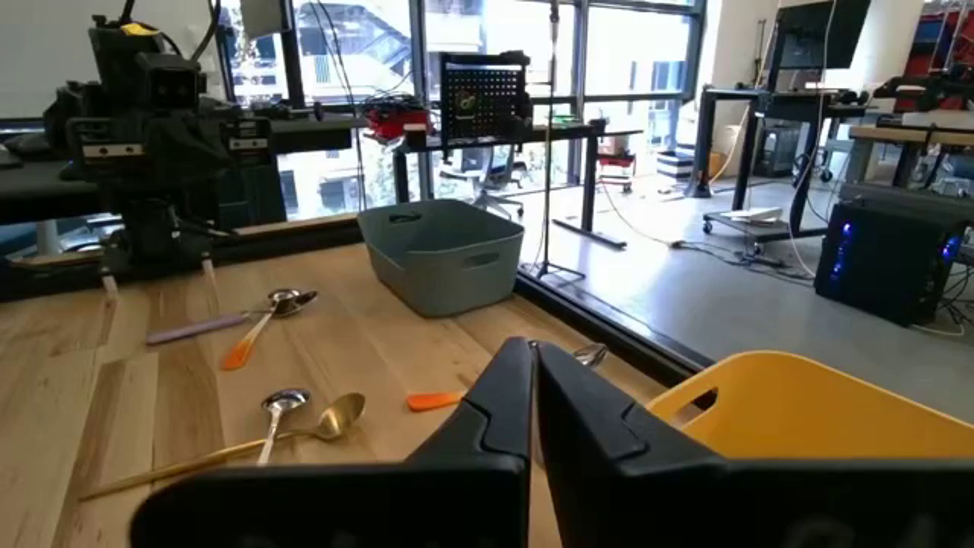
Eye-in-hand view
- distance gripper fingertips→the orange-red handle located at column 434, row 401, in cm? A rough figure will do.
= 30
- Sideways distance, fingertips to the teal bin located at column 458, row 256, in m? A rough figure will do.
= left by 0.05
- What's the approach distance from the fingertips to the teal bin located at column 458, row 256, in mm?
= 375
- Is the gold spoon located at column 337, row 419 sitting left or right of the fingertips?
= left
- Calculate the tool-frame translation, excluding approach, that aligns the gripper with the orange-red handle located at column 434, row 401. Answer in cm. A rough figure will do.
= left by 6 and down by 17
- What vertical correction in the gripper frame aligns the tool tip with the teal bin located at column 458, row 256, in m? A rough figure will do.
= down by 0.10
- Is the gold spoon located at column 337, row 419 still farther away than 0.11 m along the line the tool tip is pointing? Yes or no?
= yes
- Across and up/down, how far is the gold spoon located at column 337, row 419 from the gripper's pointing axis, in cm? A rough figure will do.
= left by 13 and down by 17
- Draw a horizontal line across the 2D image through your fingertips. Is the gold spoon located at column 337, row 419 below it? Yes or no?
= yes
